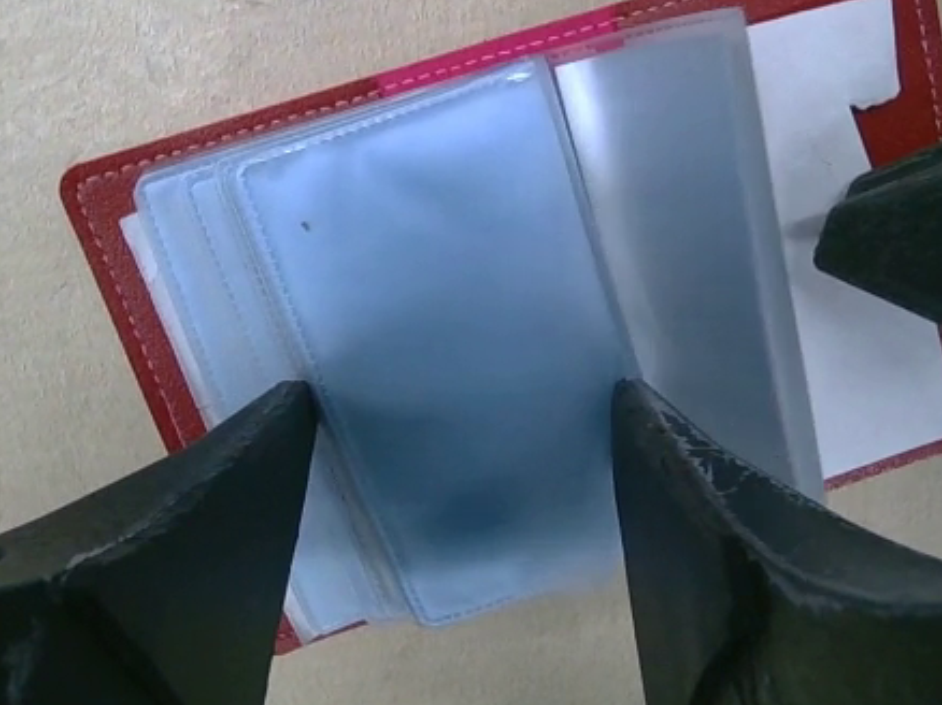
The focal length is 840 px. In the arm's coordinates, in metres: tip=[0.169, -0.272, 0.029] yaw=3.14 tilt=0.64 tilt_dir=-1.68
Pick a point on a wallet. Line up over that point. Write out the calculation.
Wallet: at (480, 235)
Where the gripper would land: (461, 395)
Gap right in the picture ≈ 0.003 m
Gap up in the picture ≈ 0.029 m
Picture right, in the arm's axes = (cos(yaw), sin(yaw)) = (cos(3.14), sin(3.14)) = (-1.000, 0.002)
Picture up, in the arm's axes = (-sin(yaw), cos(yaw)) = (-0.002, -1.000)
Move = gap right × picture right + gap up × picture up = 0.003 × (-1.000, 0.002) + 0.029 × (-0.002, -1.000) = (-0.003, -0.029) m
Goal = tip + move = (0.169, -0.272) + (-0.003, -0.029) = (0.166, -0.301) m
Distance to move = √((-0.003)² + (-0.029)²) = 0.029 m
Already lined up (within 0.02 m)? 0.029 ≥ 0.02, so no
